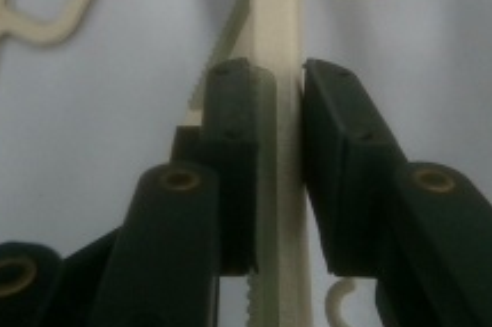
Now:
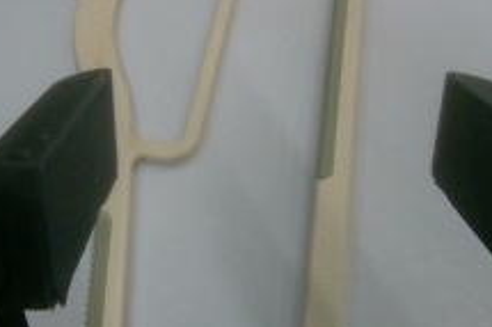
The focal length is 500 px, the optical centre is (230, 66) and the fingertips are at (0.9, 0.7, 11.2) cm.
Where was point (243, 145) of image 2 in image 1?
[126, 42]
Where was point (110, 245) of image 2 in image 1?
out of view
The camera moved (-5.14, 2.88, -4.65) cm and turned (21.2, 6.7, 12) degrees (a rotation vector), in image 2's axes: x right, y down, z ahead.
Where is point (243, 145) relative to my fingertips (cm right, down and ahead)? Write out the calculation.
In image 1: (126, 42)
Lens distortion: small
Without the rotation = (126, 42) rotated by (-21.2, -6.7, -12) degrees = (72, 266)
Parallax in x = 72 − 243 = -171 px
Pixels from centre = 72 − 230 = -158 px
Depth = (focal length × move right − pixels from centre × move ahead) ÷ parallax = (500 × (-5.14) − (-158) × (-4.65)) ÷ (-171) = (-2570 − 734.7) ÷ (-171) = -3304.7 ÷ (-171) = 19.3 cm
Right of the camera = (x − centre x) × depth ÷ focal length = (243 − 230) × 19.3 ÷ 500 = 0.5 cm
Down from the camera = (y − centre y) × depth ÷ focal length = (145 − 66) × 19.3 ÷ 500 = 3.0 cm
Offset = (right, down, depth) − fingertips = (0.5, 3.0, 19.3) − (0.9, 0.7, 11.2) = (-0.4, 2.3, 8.1) cm
Would the fingertips close on that exact spot? no
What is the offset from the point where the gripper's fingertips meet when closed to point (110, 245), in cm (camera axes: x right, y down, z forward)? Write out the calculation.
In image 1: out of view, so can't triangulate
Depth by eye ≈ 17.2 cm
Right of the camera = (x − centre x) × depth ÷ focal length = (110 − 230) × 17.2 ÷ 500 = -4.1 cm
Down from the camera = (y − centre y) × depth ÷ focal length = (245 − 66) × 17.2 ÷ 500 = 6.2 cm
Offset = (right, down, depth) − fingertips = (-4.1, 6.2, 17.2) − (0.9, 0.7, 11.2) = (-5.0, 5.5, 6.0) cm
Would the fingertips close on that exact spot? no
